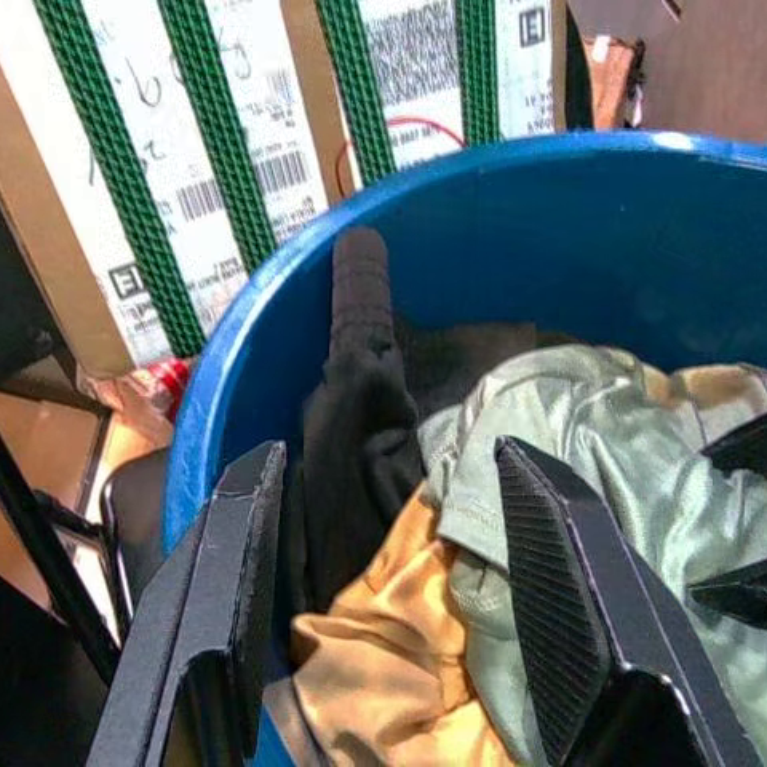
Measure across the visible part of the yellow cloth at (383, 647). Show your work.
True size ≈ 5.6 cm
Endpoints: (299, 670), (462, 626)
Apparent size = sqrt((462 - 299)^2 + (670 - 626)^2) = 169 px
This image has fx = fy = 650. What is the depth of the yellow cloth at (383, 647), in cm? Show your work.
Distance = focal length * true size / apparent size = 650 * 5.6 / 169 = 21.5 cm
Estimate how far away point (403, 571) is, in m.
0.221
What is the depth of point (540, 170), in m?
0.263
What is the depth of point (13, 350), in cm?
34.3
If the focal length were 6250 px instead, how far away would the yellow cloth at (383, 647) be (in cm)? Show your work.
Distance = focal length * true size / apparent size = 6250 * 5.6 / 169 = 207.1 cm
